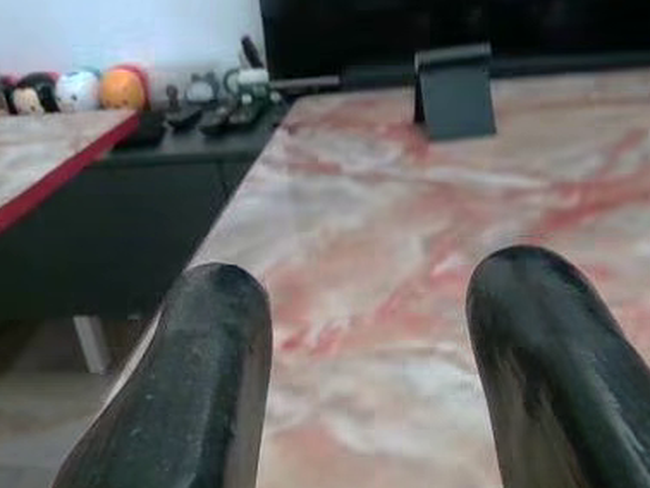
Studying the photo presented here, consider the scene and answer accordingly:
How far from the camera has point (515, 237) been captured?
17.47 inches

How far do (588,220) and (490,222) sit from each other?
6.3cm

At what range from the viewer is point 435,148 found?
63.9 cm

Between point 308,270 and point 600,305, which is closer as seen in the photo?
point 600,305

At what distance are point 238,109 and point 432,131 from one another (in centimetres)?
89.4

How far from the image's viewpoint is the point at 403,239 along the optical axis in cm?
46.2

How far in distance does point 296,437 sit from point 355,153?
398 mm

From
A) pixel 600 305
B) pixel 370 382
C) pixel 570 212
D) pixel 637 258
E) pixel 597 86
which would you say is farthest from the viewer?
pixel 597 86

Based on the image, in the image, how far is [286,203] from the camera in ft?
1.81

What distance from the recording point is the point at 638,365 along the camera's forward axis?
73mm

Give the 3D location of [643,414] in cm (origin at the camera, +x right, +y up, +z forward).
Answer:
(3.0, -1.6, 6.5)

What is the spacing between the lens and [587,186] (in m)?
0.51

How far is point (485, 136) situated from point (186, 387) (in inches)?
24.36

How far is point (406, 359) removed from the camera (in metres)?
0.34

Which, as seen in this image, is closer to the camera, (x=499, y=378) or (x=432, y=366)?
(x=499, y=378)

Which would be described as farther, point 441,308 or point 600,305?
point 441,308

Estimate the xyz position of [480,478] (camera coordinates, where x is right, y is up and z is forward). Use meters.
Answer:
(0.058, -0.088, 0.259)

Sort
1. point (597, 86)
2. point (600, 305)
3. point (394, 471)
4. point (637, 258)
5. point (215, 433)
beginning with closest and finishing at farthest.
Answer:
point (215, 433), point (600, 305), point (394, 471), point (637, 258), point (597, 86)

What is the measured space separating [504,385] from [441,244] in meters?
0.36

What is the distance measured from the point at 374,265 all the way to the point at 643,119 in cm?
36.8

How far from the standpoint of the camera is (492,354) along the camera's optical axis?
0.305 ft

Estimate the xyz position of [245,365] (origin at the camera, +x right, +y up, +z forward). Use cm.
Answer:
(-0.9, -1.4, 7.8)

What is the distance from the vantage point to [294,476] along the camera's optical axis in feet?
0.89
